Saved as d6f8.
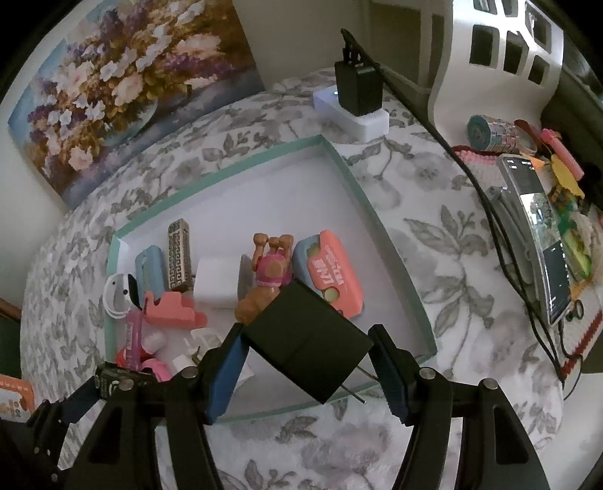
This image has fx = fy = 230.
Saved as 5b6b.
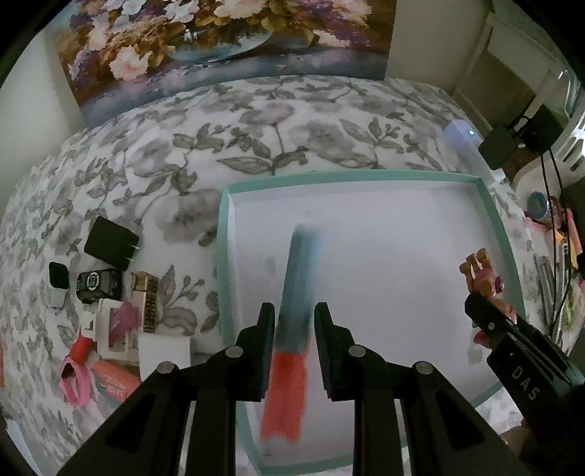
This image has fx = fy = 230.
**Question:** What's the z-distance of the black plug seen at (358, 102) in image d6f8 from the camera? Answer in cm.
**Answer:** Roughly 20.3 centimetres.

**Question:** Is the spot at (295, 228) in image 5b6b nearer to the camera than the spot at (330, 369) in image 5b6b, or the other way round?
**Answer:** Going with the spot at (330, 369) in image 5b6b.

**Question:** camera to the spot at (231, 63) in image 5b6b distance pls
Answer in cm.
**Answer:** I'd estimate 25.3 centimetres.

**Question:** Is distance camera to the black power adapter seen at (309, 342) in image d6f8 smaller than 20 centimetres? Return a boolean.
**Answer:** True

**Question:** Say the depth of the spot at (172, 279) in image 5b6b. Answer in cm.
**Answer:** I'd estimate 17.5 centimetres.

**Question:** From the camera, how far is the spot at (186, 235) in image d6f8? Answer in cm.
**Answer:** Approximately 22.0 centimetres.

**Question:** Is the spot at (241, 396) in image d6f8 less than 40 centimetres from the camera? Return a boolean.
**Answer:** True

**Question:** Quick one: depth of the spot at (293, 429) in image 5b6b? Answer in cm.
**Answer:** Its depth is about 7.9 centimetres.

